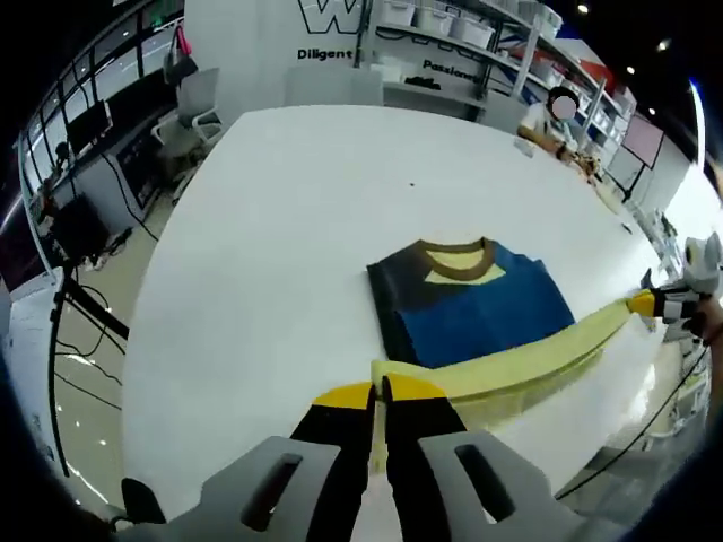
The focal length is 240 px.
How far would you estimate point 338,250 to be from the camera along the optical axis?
0.330 meters

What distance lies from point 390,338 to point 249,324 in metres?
0.162

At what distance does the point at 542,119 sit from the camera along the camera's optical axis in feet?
3.176

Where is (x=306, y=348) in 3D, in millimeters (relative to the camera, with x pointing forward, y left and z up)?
(244, 65, -84)

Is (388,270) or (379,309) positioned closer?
(379,309)

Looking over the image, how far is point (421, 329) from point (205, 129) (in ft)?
6.561

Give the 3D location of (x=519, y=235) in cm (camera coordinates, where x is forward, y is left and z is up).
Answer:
(40.6, -30.3, 7.0)

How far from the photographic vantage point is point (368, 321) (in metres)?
0.272

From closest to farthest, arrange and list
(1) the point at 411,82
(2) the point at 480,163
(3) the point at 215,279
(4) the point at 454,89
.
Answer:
(3) the point at 215,279
(2) the point at 480,163
(1) the point at 411,82
(4) the point at 454,89

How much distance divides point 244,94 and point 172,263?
237.3cm

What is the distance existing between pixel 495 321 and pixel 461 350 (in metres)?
0.073

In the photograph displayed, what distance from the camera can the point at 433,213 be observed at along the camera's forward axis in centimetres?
40.1

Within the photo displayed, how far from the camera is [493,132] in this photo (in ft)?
2.788

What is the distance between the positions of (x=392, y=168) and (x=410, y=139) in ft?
0.690

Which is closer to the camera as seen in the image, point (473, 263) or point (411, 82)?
point (473, 263)

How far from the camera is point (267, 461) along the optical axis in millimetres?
46

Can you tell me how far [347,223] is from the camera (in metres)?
0.364

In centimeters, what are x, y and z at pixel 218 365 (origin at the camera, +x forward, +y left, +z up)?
(21.5, 16.6, -10.6)

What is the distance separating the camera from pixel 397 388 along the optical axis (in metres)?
0.094

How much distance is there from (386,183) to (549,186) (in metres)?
0.619

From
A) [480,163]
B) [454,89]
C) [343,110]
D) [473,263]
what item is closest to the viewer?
[473,263]

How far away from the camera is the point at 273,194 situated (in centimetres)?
39.1

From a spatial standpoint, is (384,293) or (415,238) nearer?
(384,293)
